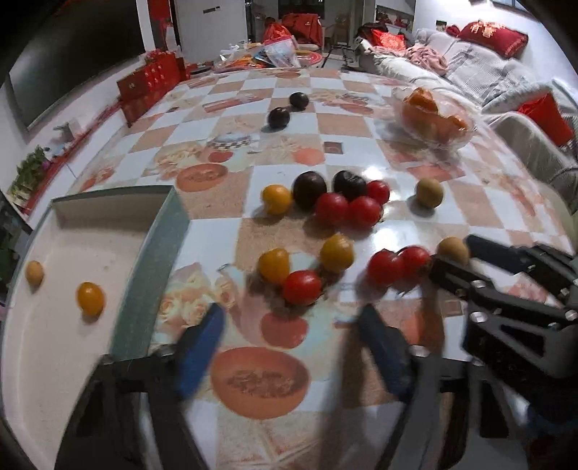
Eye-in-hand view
### Say the depth of the grey-green box seen at (x=152, y=267). Use cm. Round it. Digits only.
11

### How far apart, point to point, are the grey-green box seen at (x=152, y=267) and the red tomato seen at (x=301, y=287) (cm)? Round it. Digits only.
9

### Need the camera-distance difference: point (x=188, y=226) minus the red tomato seen at (x=301, y=287). Use cm. Round it. Digits only.
4

### How far off is point (x=265, y=214) from whoever took this picture (cm)? Round it. Digits only.
16

### Estimate depth: point (x=456, y=161). Use cm. Round it. Digits only.
21

### Give me the range from the camera to point (x=226, y=203). Use cm. Round it. Digits only.
17

### In this picture, how far from the camera is point (x=344, y=67) (cm)? Round it. Digits only.
221

### Point (x=267, y=426) and point (x=442, y=222): which of them is farther from the lens?
point (x=442, y=222)

